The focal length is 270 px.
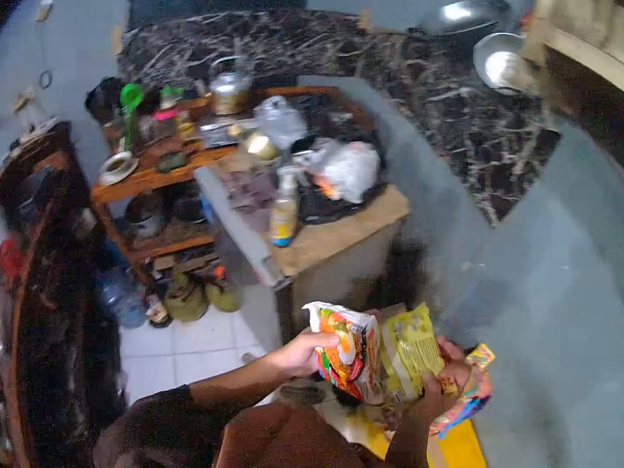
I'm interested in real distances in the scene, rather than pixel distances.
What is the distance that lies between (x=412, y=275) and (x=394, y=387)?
98.7 centimetres

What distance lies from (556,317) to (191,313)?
1.770 metres

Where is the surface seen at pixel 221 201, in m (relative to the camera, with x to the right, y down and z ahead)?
(-0.232, -0.083, 0.653)

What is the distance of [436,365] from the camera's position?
27.1cm

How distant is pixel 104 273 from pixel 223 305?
864mm

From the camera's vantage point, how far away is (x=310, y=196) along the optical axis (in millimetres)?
539

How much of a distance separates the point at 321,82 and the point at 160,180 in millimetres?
1117

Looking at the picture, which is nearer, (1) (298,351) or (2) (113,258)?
(1) (298,351)

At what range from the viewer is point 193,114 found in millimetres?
1087

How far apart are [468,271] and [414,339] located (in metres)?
0.650

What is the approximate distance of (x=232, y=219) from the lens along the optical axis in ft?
2.062

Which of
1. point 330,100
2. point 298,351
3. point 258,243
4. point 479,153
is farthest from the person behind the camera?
point 330,100

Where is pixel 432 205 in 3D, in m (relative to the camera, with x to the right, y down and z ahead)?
(0.479, -0.120, 0.982)

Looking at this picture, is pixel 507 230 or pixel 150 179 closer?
pixel 507 230

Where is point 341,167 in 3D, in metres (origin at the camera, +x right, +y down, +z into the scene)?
(0.061, -0.143, 0.561)

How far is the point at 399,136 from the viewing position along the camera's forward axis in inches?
46.37

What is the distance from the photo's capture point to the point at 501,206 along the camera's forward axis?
646 millimetres

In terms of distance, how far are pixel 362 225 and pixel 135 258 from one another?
1441mm

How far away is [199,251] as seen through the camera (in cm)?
138.4

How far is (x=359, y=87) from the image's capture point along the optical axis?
4.700 feet

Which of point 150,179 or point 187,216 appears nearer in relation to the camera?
point 150,179

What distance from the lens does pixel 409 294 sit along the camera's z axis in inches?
48.50

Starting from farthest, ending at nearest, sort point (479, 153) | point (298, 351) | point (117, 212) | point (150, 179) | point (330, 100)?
point (330, 100) → point (117, 212) → point (150, 179) → point (479, 153) → point (298, 351)
